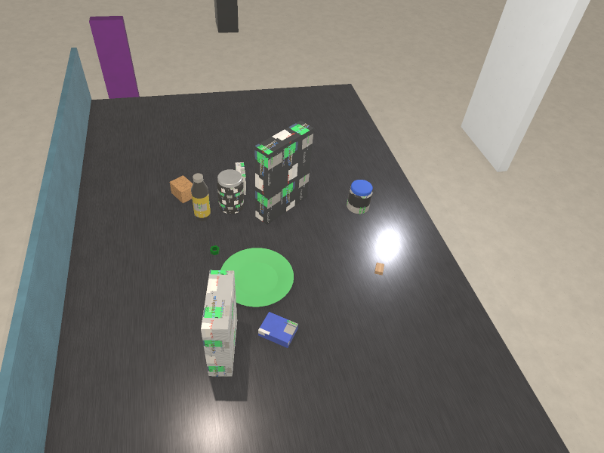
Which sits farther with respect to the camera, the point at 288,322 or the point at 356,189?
the point at 356,189

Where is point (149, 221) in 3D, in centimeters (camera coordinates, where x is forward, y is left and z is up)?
(149.7, 48.8, 1.6)

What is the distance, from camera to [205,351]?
106.1 cm

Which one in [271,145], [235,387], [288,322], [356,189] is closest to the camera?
[235,387]

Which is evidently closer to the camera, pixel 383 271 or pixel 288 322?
pixel 288 322

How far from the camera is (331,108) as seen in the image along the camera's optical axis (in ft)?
6.68

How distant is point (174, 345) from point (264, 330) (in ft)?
0.77

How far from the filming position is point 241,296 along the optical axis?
1.31 meters

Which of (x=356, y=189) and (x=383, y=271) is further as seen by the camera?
(x=356, y=189)

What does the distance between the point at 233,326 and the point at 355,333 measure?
0.34 meters

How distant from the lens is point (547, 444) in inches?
42.80

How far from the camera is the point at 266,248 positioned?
56.13 inches

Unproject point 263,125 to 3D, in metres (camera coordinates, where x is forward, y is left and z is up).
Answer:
(1.911, 0.156, 0.413)

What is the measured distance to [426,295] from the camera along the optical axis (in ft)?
4.47

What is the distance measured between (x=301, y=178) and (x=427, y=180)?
4.556ft

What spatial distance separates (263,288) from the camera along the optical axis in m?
1.34

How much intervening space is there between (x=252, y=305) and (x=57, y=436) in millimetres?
537

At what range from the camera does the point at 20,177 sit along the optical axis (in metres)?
2.50

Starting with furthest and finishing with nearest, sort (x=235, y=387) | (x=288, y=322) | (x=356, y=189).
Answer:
(x=356, y=189) > (x=288, y=322) > (x=235, y=387)

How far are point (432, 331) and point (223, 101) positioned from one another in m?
1.31

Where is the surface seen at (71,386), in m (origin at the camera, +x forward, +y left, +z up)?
(1.109, 0.549, -0.380)

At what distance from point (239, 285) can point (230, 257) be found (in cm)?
9.9

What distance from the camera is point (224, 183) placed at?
145.2 cm
